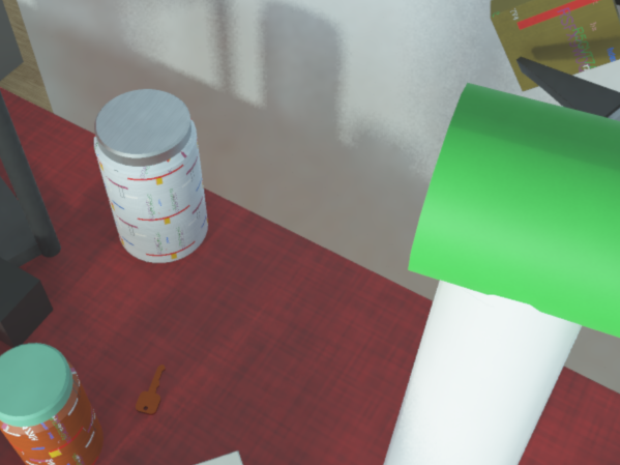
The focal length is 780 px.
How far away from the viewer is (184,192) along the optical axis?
2.243ft

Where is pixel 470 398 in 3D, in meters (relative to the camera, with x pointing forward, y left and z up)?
(0.259, -0.053, -0.055)

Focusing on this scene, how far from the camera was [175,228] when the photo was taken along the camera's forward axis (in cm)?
71.0

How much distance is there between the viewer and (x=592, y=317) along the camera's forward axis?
0.735 feet

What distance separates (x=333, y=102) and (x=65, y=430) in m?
0.50

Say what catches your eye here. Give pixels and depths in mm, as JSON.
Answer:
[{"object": "cube", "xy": [6, 302], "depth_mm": 661}, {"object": "key", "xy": [150, 396], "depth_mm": 664}, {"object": "box", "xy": [559, 27], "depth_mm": 591}, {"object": "jar", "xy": [43, 411], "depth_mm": 526}]

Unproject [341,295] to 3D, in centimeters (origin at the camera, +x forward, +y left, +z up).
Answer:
(73.5, -2.9, -6.0)

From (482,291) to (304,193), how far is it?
0.83 metres

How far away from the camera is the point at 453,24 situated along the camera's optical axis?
74.3 centimetres

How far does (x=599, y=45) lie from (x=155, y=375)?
45.0 cm

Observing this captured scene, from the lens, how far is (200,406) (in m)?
0.66

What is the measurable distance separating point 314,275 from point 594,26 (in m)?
0.33

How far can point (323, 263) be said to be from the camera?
0.76m

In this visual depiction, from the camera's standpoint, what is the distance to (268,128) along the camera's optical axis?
39.61 inches

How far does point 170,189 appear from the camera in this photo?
66.7cm
